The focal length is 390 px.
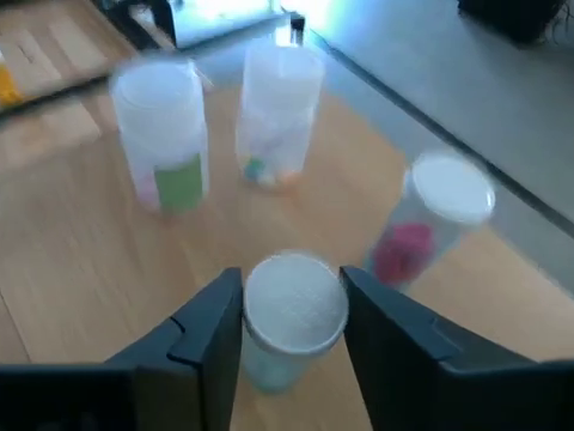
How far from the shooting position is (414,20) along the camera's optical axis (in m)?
2.27

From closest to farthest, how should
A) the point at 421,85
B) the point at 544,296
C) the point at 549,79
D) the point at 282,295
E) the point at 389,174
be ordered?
1. the point at 282,295
2. the point at 544,296
3. the point at 389,174
4. the point at 421,85
5. the point at 549,79

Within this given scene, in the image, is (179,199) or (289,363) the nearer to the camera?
(289,363)

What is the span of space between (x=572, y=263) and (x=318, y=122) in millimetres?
1613

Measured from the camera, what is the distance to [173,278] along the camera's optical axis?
15.9 cm

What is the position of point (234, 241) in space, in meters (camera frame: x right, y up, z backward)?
(-0.024, -0.011, -0.173)

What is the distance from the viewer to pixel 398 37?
84.95 inches

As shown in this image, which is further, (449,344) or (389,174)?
(389,174)

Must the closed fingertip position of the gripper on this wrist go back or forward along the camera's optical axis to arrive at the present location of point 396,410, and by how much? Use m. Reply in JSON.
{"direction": "back", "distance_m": 0.034}

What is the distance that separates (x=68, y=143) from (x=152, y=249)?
0.28 meters

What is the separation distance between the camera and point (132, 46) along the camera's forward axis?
0.47 meters

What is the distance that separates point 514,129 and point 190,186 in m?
2.04

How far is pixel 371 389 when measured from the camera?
0.09 m

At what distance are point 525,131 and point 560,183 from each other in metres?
0.31

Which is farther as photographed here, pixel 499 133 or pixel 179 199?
pixel 499 133

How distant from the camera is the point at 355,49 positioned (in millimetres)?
2044

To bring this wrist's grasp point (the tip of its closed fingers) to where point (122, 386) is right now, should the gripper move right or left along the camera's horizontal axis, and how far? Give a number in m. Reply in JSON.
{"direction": "left", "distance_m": 0.018}

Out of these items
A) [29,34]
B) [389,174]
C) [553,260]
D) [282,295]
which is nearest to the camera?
[282,295]

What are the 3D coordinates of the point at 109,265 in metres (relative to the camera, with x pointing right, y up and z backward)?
(-0.074, -0.021, -0.157)

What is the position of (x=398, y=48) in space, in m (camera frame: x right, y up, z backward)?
(0.590, 0.888, -2.098)

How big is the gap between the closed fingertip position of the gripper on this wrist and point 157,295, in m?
0.07

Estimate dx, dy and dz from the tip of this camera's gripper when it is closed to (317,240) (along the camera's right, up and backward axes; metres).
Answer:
(0.011, 0.007, -0.070)

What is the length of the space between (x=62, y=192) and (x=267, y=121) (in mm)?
101

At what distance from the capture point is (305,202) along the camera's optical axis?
0.19 meters

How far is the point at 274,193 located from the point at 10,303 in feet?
0.40

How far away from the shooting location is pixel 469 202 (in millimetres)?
121

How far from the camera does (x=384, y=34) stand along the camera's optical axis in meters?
2.16
